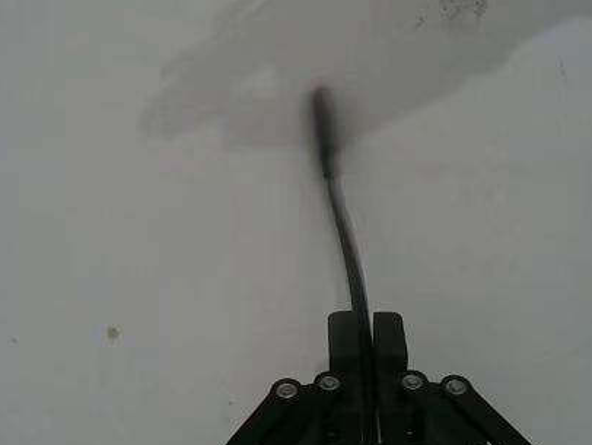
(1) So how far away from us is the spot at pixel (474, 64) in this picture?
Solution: around 20.6 centimetres
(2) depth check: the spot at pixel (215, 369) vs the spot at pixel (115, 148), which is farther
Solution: the spot at pixel (115, 148)
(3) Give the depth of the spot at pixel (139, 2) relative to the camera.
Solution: around 29.5 centimetres
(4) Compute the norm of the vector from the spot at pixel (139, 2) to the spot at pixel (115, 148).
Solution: around 8.0 centimetres
